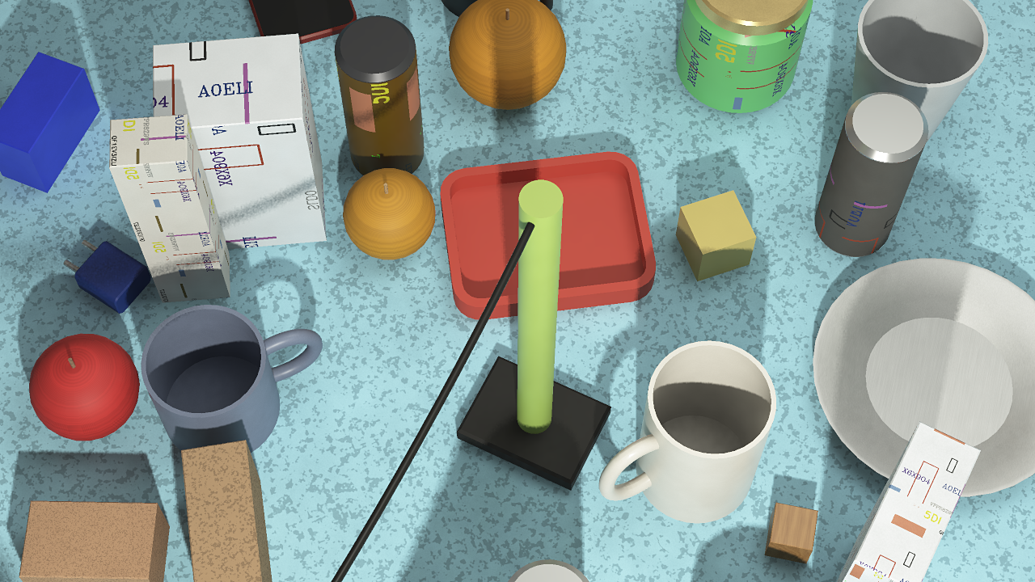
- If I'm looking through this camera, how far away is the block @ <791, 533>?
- About 43.1 in
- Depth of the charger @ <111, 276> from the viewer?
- About 46.5 in
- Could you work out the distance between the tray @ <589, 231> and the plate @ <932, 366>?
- About 9.9 in
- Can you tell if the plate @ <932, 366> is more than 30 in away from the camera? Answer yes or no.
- Yes
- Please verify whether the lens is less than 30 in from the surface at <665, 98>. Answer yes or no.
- No
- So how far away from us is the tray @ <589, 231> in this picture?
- About 48.1 in
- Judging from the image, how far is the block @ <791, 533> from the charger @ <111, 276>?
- About 19.0 in
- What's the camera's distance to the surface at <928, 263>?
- About 46.9 in
